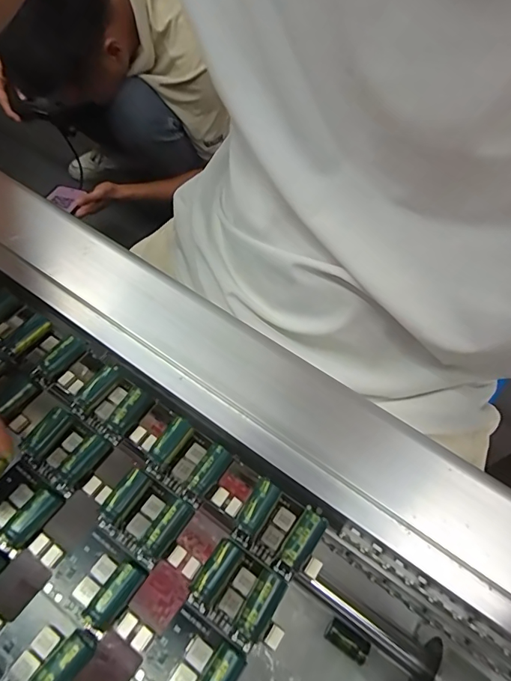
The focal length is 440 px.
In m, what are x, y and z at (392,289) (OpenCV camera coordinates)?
(0.090, -0.033, 0.285)

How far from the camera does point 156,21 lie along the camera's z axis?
30.96 inches

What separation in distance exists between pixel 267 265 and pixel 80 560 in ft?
0.792

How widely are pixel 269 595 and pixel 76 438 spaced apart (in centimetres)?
9.6

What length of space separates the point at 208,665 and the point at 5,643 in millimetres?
67

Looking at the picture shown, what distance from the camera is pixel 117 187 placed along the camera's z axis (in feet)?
3.305

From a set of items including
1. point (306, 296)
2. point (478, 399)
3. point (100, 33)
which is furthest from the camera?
point (100, 33)

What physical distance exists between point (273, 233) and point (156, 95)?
2.225 feet

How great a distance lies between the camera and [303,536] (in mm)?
159

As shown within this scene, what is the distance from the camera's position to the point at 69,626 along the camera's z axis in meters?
0.147

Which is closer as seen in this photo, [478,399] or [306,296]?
[306,296]

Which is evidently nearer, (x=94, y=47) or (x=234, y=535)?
(x=234, y=535)

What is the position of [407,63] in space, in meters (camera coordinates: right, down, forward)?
(0.071, -0.130, 0.205)

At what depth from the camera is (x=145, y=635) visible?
145mm

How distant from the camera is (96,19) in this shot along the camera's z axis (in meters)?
0.686

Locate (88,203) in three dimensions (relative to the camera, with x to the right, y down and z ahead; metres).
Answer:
(-0.372, -0.305, 0.973)

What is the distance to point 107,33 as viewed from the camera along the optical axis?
718 mm

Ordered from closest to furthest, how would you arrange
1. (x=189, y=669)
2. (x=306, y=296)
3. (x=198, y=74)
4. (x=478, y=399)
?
(x=189, y=669), (x=306, y=296), (x=478, y=399), (x=198, y=74)

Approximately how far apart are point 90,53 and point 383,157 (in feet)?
2.229

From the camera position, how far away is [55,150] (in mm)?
1258

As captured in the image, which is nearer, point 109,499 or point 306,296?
point 109,499

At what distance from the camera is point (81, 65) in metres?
0.713
